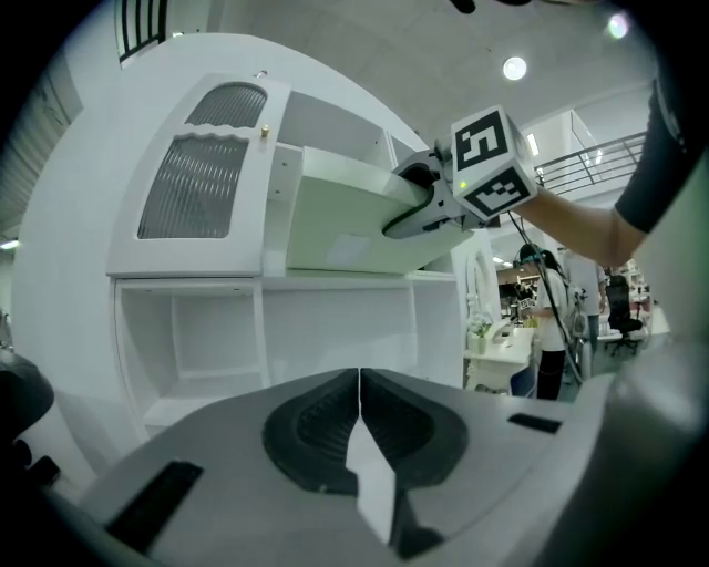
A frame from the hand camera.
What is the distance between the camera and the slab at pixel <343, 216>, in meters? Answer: 0.194m.
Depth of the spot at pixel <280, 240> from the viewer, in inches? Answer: 20.7in.
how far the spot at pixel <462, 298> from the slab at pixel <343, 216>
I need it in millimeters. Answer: 1321mm.
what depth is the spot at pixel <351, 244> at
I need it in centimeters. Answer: 25.7cm.
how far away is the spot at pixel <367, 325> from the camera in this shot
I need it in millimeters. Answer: 673mm.
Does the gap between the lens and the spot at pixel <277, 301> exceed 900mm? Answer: No.
